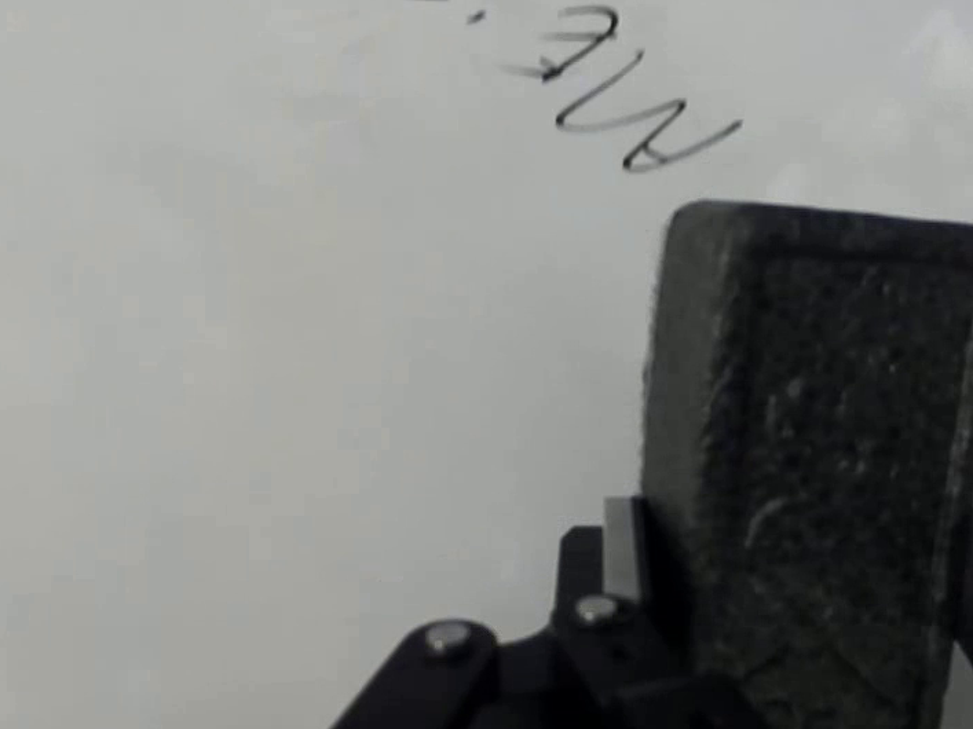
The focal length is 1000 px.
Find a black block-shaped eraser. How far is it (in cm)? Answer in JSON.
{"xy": [845, 399], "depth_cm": 14.3}
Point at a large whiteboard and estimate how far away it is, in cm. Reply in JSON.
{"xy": [156, 358], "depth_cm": 18.9}
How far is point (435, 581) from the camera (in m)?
0.197
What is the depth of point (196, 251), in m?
0.197
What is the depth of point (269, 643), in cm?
18.3
